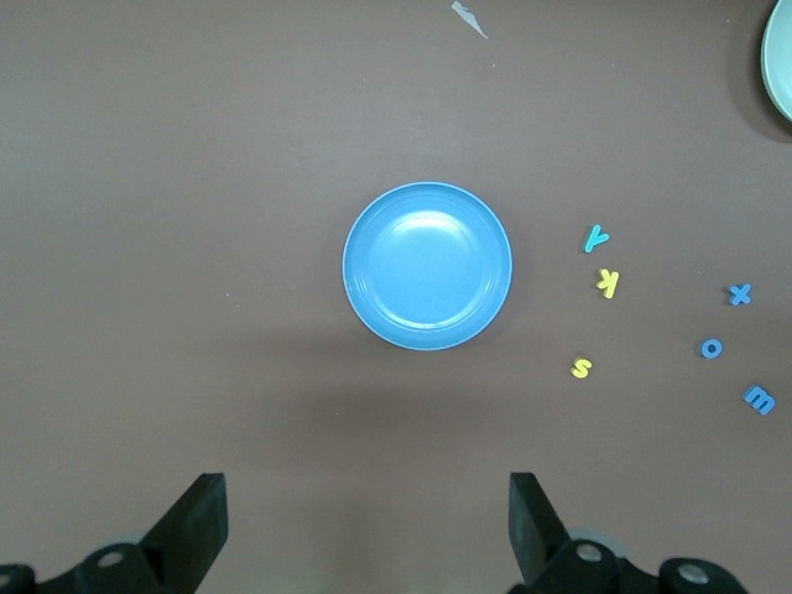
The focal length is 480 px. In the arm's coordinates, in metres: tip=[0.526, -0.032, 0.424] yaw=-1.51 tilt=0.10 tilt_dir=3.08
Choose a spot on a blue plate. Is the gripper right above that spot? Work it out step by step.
Blue plate: pixel (427, 264)
Going straight down, the gripper lands at: (395, 289)
Gap right in the picture ~ 0.040 m
Gap up in the picture ~ 0.029 m
Picture right, in the arm's axes = (cos(yaw), sin(yaw)) = (cos(-1.51), sin(-1.51)) = (0.061, -0.998)
Picture up, in the arm's axes = (-sin(yaw), cos(yaw)) = (0.998, 0.061)
Move = gap right * picture right + gap up * picture up = 0.040 * (0.061, -0.998) + 0.029 * (0.998, 0.061) = (0.031, -0.038) m
Target = tip + move = (0.526, -0.032) + (0.031, -0.038) = (0.557, -0.070) m
Distance to move = sqrt(0.031**2 + (-0.038)**2) = 0.049 m
Lined up (within 0.02 m)? 0.049 >= 0.02, so no
